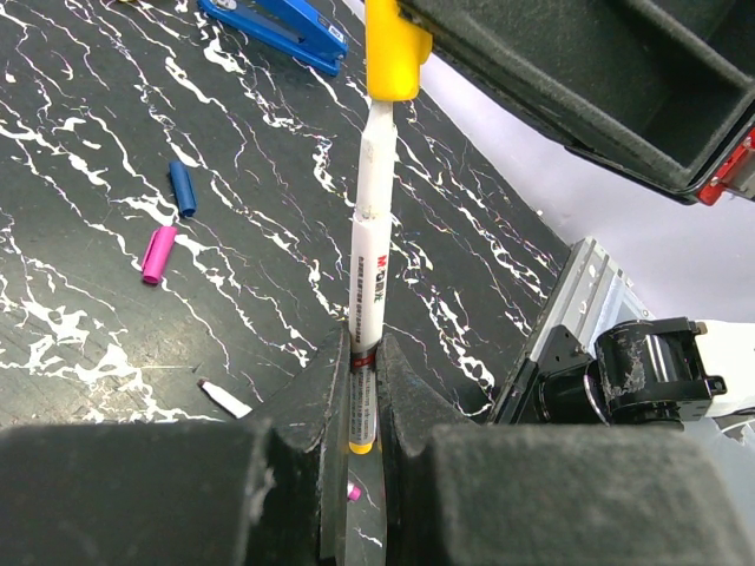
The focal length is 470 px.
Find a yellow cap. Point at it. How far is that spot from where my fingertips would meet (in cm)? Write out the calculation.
Where the fingertips would meet: pixel (363, 345), depth ~ 14.9 cm
Yellow cap: pixel (399, 46), depth ~ 8.9 cm
Forward = object depth - fingertip depth = 8.9 - 14.9 = -6.0 cm
Right of the fingertips ~ 0.8 cm
Down from the fingertips ~ -6.5 cm
Distance = sqrt(forward**2 + right**2 + down**2) = sqrt((-6.0)**2 + 0.8**2 + (-6.5)**2) = 8.9 cm
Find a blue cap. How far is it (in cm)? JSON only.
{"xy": [179, 173], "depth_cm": 34.6}
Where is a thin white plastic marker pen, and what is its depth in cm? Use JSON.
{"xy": [371, 229], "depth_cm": 11.4}
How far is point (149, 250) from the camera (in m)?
0.314
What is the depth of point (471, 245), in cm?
50.8
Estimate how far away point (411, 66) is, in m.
0.092
